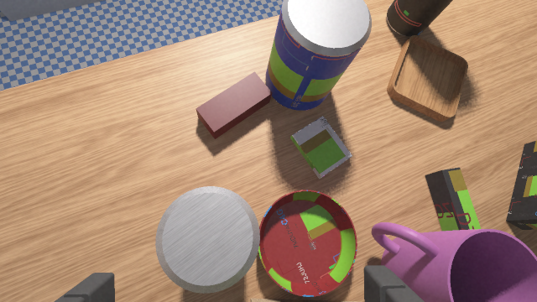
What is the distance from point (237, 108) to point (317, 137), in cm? About 8.8 centimeters
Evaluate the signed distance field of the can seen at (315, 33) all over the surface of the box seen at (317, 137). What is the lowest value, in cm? About 1.3 centimeters
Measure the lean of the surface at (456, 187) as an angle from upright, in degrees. About 90°
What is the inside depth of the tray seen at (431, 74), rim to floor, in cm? About 1.1 centimeters
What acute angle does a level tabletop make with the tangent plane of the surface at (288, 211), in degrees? About 0°
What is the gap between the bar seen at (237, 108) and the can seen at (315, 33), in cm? About 0.5 centimeters
